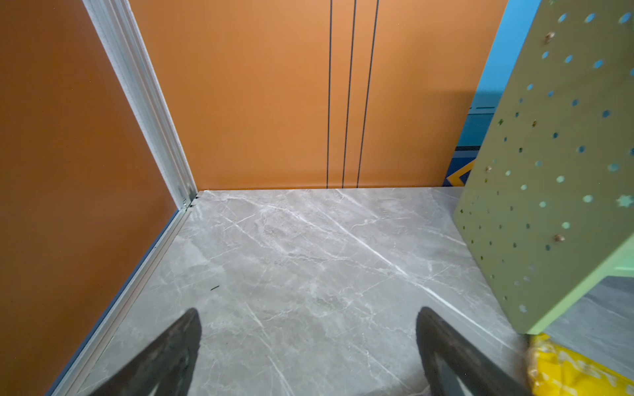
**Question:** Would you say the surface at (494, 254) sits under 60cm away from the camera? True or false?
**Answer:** true

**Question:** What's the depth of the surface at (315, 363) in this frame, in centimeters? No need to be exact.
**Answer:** 25cm

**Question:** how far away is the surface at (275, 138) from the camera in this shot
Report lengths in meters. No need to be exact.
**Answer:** 0.48m

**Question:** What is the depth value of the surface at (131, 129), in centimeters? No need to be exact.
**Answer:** 40cm

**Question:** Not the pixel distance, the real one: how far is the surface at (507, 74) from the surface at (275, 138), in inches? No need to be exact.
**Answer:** 18in

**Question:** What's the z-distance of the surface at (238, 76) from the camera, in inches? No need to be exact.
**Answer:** 16in

